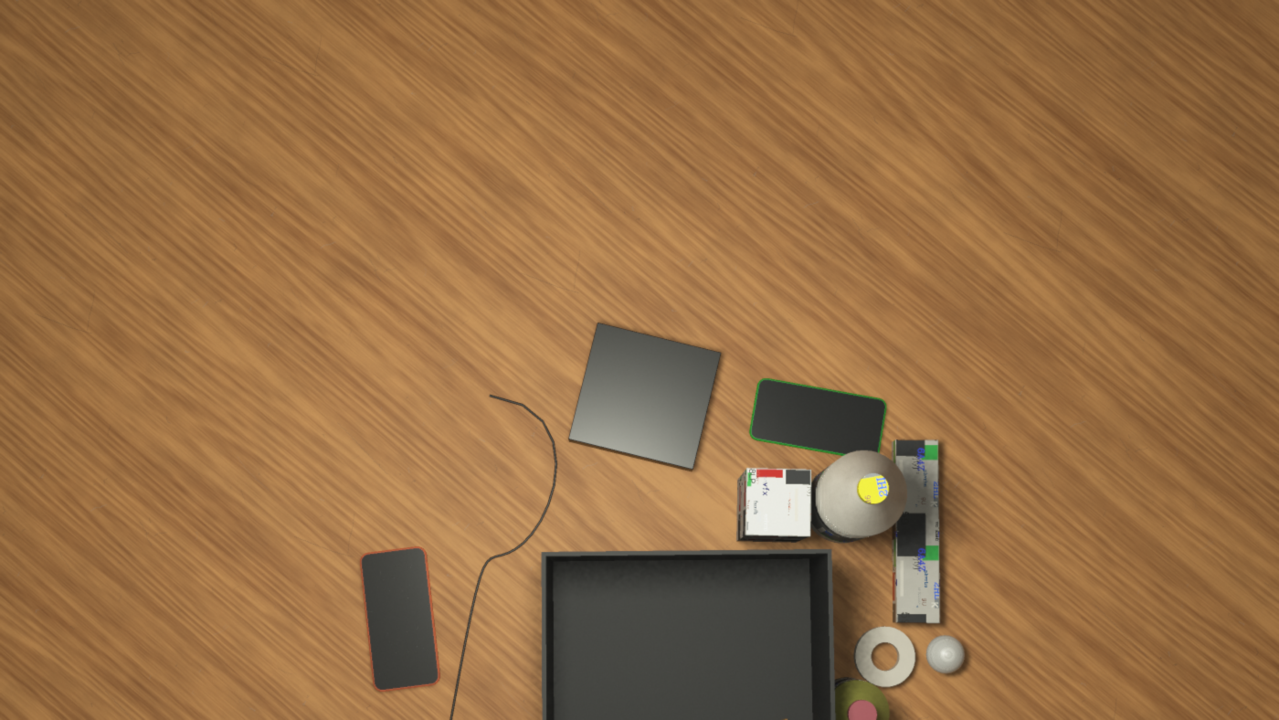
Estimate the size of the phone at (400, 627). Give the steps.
Actual size ~ 15.7 cm
Edge pixels: (392, 549), (407, 688)
Size in the image = sqrt((407 - 392)**2 + (688 - 549)**2) = 140 px
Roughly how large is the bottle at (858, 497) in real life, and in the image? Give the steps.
Actual size ~ 9.1 cm
Edge pixels: (858, 450), (858, 539)
Size in the image = 539 - 450 = 89 px
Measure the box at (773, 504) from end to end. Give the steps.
Actual size ~ 7.6 cm
Edge pixels: (738, 504), (810, 506)
Size in the image = sqrt((810 - 738)**2 + (506 - 504)**2) = 72 px
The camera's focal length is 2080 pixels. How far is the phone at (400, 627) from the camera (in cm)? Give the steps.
Depth = focal length * actual size / size in the image = 2080 * 15.7 / 140 = 233.3 cm
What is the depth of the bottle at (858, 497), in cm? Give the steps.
Depth = focal length * actual size / size in the image = 2080 * 9.1 / 89 = 212.7 cm
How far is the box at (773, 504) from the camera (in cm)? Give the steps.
Depth = focal length * actual size / size in the image = 2080 * 7.6 / 72 = 219.6 cm
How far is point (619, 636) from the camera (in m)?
2.35
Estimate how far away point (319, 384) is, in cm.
238.6
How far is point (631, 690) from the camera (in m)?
2.34
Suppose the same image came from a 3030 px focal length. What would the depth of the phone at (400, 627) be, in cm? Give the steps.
Depth = focal length * actual size / size in the image = 3030 * 15.7 / 140 = 339.8 cm
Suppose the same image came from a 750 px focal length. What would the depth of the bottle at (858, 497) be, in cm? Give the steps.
Depth = focal length * actual size / size in the image = 750 * 9.1 / 89 = 76.7 cm
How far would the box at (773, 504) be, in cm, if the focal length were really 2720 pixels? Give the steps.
Depth = focal length * actual size / size in the image = 2720 * 7.6 / 72 = 287.1 cm
